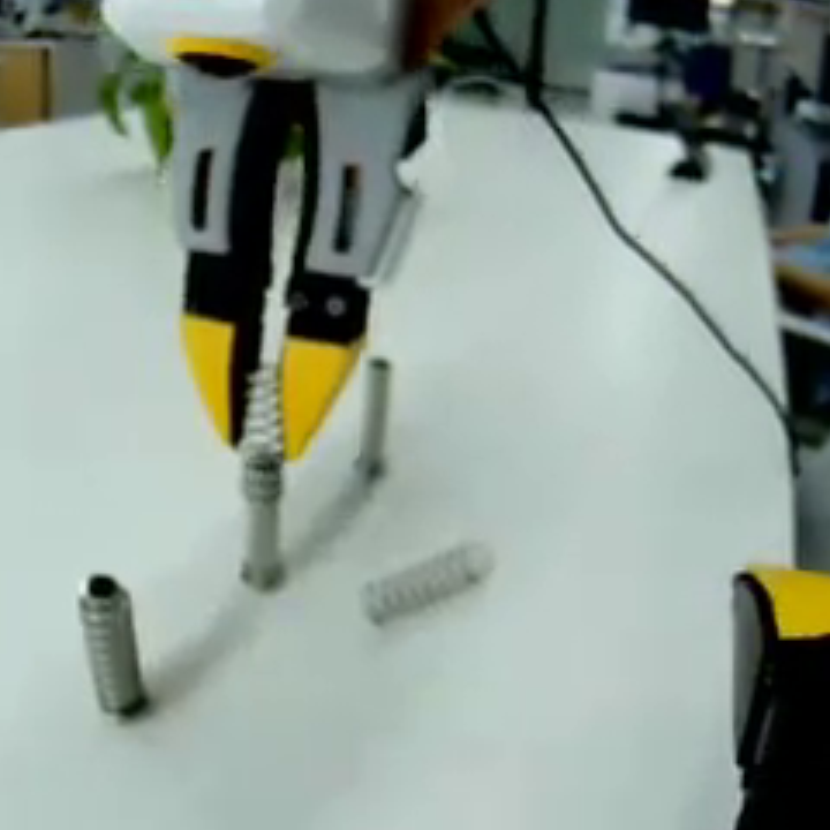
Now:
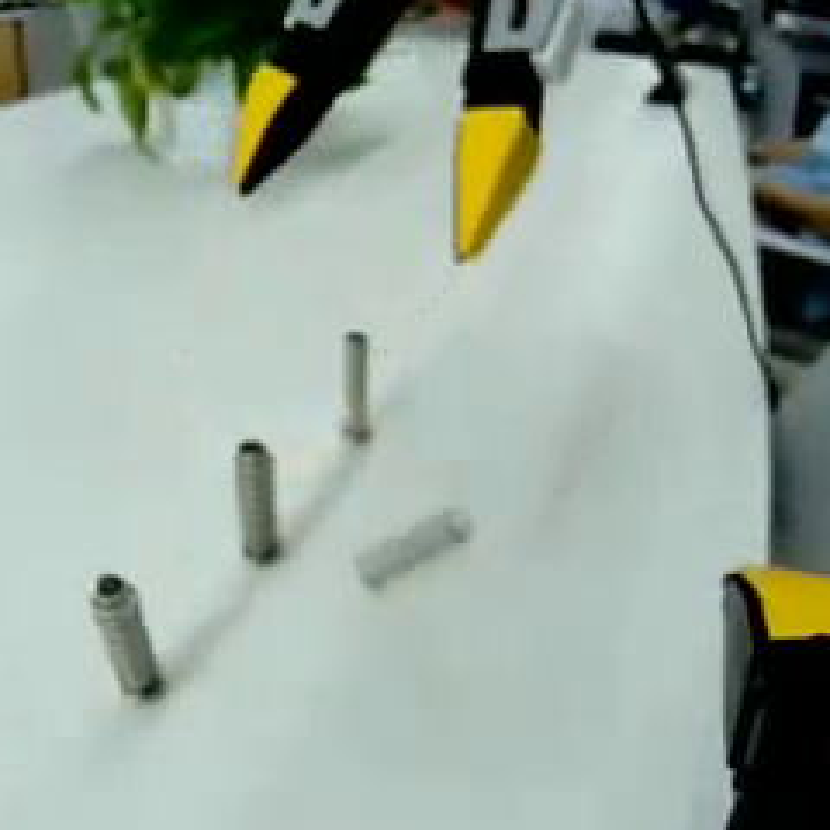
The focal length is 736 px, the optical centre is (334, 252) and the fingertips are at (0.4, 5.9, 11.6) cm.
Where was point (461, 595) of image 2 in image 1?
[473, 638]
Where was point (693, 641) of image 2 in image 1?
[705, 673]
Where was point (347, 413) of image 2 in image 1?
[362, 441]
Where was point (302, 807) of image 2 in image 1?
out of view
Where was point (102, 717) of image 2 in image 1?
[82, 729]
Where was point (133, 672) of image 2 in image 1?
[116, 689]
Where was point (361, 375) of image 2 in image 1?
[381, 403]
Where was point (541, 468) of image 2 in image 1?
[558, 514]
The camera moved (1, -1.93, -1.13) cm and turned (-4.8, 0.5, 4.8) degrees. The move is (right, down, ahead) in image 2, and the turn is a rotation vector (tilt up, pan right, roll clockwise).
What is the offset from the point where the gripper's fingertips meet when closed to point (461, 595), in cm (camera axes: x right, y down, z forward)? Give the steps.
Match in image 1: (473, 638)
Lens distortion: too large to triangulate
Estimated depth ≈ 26.6 cm
Right of the camera ≈ 5.0 cm
Down from the camera ≈ 13.6 cm
From the fingertips = (right, down, depth) − fingertips = (5.0, 13.6, 26.6) − (0.4, 5.9, 11.6) = (4.6, 7.7, 15.0) cm
Would closing now pinch that exact spot? no
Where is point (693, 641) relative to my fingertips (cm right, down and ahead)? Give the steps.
Match in image 1: (705, 673)
Lens distortion: too large to triangulate
Estimated depth ≈ 23.0 cm
Right of the camera ≈ 13.8 cm
Down from the camera ≈ 15.0 cm
From the fingertips = (right, down, depth) − fingertips = (13.8, 15.0, 23.0) − (0.4, 5.9, 11.6) = (13.4, 9.1, 11.4) cm
Would closing now pinch that exact spot? no
